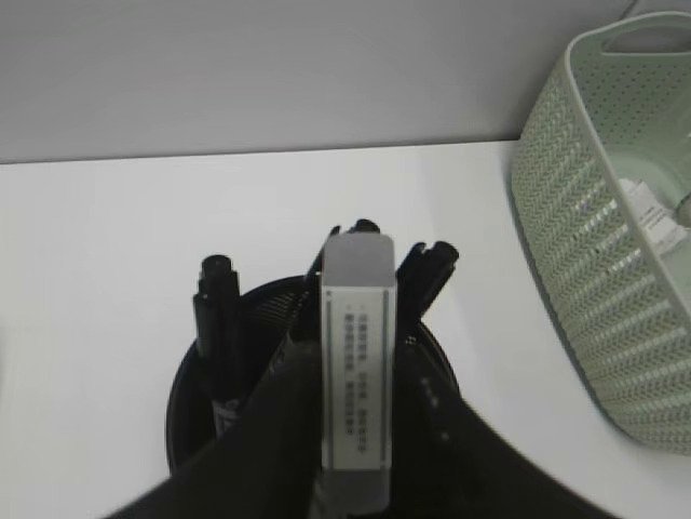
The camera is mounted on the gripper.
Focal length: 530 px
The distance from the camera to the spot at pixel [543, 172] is 28 centimetres.
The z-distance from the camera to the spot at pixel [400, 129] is 33 centimetres.
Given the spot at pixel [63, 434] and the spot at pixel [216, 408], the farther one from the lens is the spot at pixel [63, 434].
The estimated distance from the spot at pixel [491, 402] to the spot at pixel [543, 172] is 12 centimetres.
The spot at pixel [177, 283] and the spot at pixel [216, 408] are 13 centimetres apart.
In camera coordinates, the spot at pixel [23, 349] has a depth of 23 centimetres.
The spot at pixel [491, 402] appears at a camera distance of 26 centimetres.
